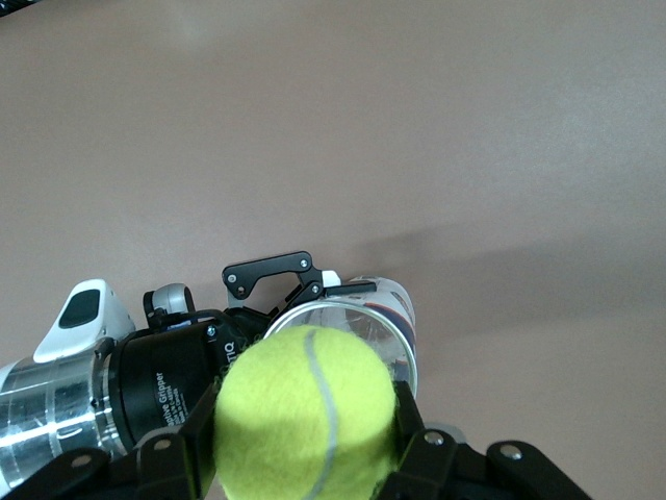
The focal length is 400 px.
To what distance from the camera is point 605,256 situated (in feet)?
1.195

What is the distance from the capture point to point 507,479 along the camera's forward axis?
0.313ft

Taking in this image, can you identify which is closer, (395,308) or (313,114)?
(395,308)

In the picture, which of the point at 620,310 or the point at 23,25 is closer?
the point at 620,310

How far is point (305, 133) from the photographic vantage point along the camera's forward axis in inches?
15.99

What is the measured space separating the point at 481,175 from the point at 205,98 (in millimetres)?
292

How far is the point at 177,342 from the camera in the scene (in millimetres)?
215

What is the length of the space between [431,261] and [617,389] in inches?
8.21

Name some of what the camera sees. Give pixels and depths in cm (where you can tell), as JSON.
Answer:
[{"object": "tennis ball", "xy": [304, 409], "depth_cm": 12.3}, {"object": "clear ball can", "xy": [359, 318]}]

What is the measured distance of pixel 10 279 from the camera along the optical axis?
48.9 cm

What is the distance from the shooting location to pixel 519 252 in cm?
37.8

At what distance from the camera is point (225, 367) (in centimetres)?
21.6

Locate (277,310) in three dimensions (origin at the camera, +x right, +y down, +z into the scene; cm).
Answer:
(-3.9, 3.9, 26.8)

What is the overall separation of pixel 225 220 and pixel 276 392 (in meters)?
0.330

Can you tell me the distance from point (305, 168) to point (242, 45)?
14.2 cm

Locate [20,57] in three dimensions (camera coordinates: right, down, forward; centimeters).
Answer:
(-36.2, -22.3, 45.9)

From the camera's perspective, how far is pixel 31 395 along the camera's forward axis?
0.200 m

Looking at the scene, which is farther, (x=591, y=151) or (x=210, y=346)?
(x=591, y=151)
